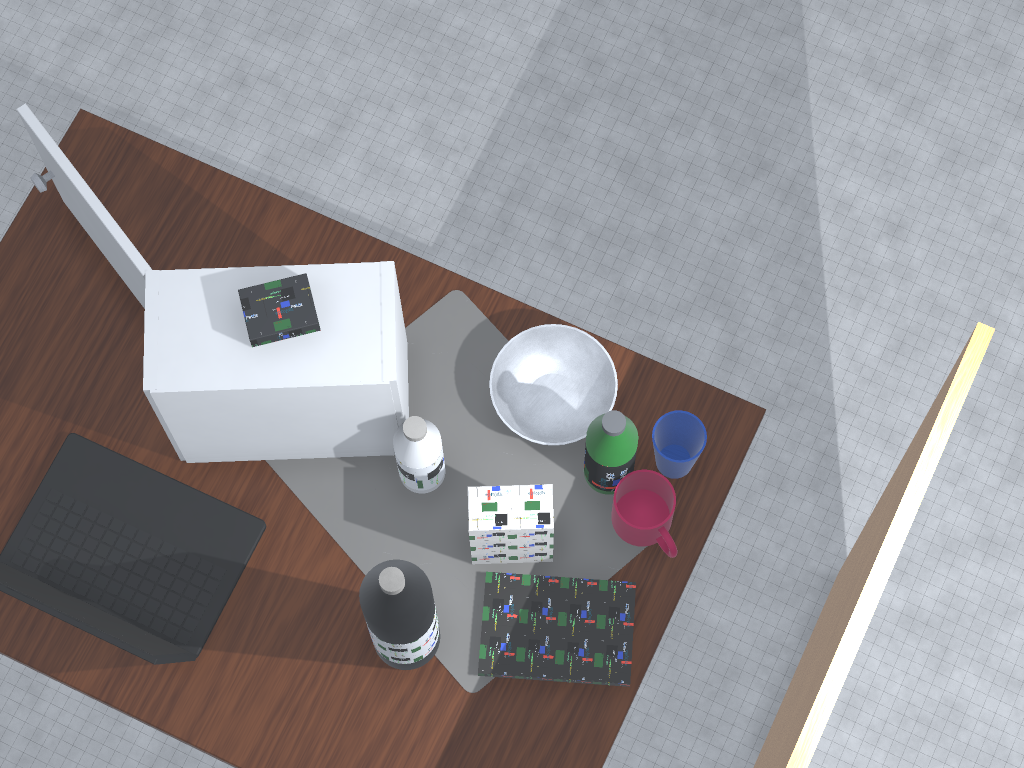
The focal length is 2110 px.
the bottle at 609,451 camera range - 2.66 m
pixel 254,448 depth - 2.79 m
point-to-point distance the box at 511,523–the bottle at 609,451 - 0.16 m
dist the mug at 645,510 to pixel 276,758 - 0.58 m
lens-to-mug at 645,510 distance - 2.80 m
depth order pixel 721,620 vs the box at 511,523 - farther - pixel 721,620
